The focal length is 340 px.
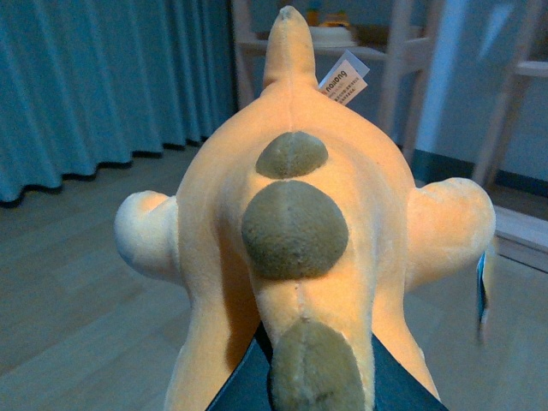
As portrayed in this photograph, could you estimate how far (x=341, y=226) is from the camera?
7.0 cm

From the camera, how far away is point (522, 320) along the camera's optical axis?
768 mm

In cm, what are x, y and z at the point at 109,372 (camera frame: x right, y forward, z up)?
(-33.0, 67.7, -32.7)

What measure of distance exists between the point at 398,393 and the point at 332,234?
0.03 m

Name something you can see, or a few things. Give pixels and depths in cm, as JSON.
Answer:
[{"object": "orange plush toy", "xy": [295, 226], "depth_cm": 6.7}]

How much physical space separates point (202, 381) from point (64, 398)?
715 mm

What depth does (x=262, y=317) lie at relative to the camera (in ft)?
0.23

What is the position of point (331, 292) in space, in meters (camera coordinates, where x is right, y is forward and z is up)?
(0.011, 0.067, -0.016)

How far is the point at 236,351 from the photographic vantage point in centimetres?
10.5

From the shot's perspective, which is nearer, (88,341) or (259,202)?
(259,202)

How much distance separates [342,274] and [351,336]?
1.2 centimetres

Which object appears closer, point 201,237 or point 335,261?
point 335,261

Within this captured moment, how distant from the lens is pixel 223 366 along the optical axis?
104 mm

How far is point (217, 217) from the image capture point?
116 mm

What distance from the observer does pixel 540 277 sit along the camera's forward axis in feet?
2.86

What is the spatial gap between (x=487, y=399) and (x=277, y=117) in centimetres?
74.1

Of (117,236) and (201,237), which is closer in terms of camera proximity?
(201,237)

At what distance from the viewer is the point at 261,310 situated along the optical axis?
0.233 ft
